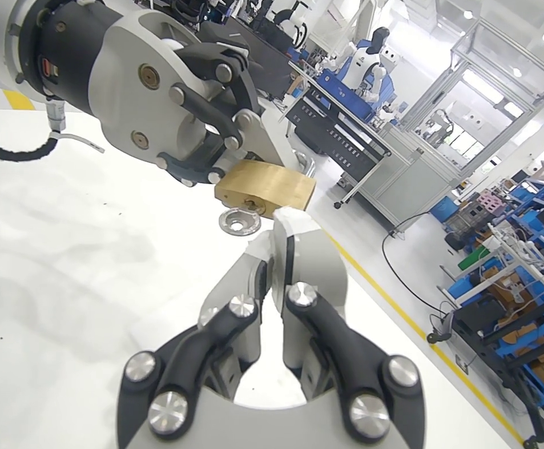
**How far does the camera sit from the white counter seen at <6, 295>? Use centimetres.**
The white counter seen at <6, 295> sits about 22.6 cm away.

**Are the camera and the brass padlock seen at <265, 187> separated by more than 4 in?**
yep

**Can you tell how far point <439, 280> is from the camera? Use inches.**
120.7 in.

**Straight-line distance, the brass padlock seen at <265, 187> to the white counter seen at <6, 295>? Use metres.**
Looks like 0.265 m.

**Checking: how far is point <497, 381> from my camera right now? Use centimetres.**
About 213.3 cm.

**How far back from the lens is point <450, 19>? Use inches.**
201.8 in or so.

